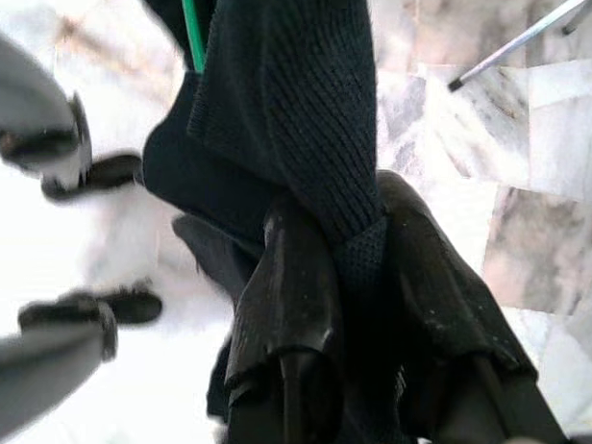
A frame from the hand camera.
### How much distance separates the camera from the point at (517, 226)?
0.990 meters.

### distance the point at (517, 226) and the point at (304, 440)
1.083 meters.

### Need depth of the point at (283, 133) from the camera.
0.061 meters.

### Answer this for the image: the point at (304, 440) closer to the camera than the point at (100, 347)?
Yep.

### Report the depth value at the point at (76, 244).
0.762 meters.

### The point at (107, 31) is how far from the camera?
0.833 meters.

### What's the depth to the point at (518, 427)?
0.073 meters.

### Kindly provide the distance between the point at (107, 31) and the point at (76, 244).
0.458 meters.

